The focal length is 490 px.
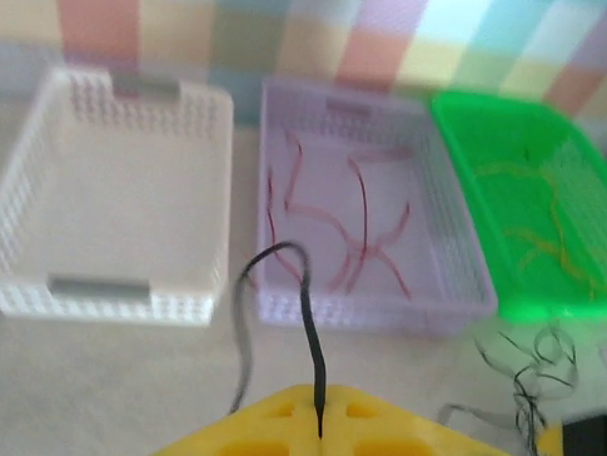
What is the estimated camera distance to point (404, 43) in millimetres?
663

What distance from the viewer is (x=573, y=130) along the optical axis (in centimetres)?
74.7

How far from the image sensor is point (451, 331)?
0.552 meters

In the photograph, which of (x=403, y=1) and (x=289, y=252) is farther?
(x=403, y=1)

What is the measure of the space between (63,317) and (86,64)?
33.3 cm

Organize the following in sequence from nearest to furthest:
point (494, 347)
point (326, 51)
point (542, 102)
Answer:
point (494, 347) → point (326, 51) → point (542, 102)

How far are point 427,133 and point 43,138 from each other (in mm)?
491

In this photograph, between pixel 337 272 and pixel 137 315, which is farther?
pixel 337 272

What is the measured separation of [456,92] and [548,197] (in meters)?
0.225

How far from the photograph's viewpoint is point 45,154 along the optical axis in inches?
21.90

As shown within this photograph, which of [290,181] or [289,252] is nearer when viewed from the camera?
[289,252]

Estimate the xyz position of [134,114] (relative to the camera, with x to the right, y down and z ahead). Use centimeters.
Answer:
(-21.2, -14.2, 62.1)

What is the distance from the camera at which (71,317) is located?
470mm

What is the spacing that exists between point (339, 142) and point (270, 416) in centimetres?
67.3

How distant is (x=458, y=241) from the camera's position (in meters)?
0.589

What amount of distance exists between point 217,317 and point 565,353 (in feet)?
1.387

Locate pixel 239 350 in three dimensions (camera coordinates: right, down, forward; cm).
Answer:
(-6.4, 12.3, 49.6)

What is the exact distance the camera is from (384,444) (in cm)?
7.1

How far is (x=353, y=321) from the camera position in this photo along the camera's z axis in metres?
0.520

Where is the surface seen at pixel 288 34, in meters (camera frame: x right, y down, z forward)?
(-0.019, -0.248, 0.630)

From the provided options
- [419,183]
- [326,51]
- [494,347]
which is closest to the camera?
[494,347]

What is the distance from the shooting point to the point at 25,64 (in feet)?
2.011

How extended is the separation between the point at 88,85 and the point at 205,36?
0.154m
